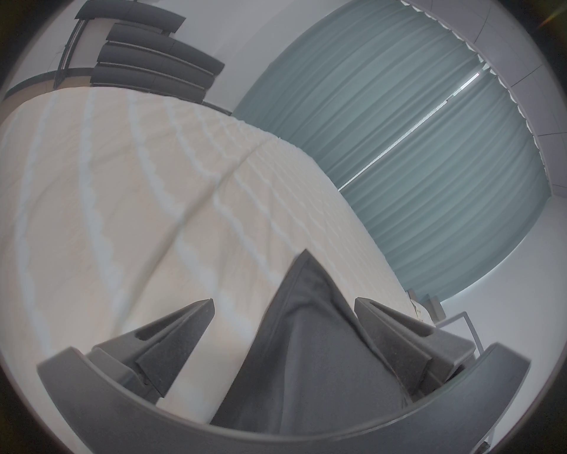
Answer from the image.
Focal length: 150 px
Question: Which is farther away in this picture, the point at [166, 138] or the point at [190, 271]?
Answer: point at [166, 138]

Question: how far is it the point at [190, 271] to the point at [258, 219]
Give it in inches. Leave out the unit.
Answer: 5.1

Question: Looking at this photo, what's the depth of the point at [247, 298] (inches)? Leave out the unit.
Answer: 5.8

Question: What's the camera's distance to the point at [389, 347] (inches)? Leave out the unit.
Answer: 2.1

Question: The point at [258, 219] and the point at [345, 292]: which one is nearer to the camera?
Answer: point at [258, 219]

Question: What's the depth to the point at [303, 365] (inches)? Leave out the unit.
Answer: 5.1

